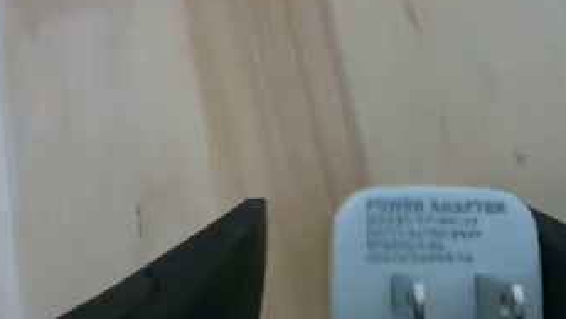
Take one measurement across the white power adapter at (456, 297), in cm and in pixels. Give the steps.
Actual size ≈ 3.5 cm
Edge pixels: (331, 297), (541, 297)
Apparent size = 541 - 331 = 210 px
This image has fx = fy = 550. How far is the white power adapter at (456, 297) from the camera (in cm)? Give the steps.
Distance = focal length · actual size / apparent size = 550 · 3.5 / 210 = 9.2 cm
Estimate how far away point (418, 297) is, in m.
0.091
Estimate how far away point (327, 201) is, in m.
0.133
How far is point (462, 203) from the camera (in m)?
0.097
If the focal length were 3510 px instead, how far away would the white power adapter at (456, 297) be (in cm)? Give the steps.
Distance = focal length · actual size / apparent size = 3510 · 3.5 / 210 = 58.5 cm
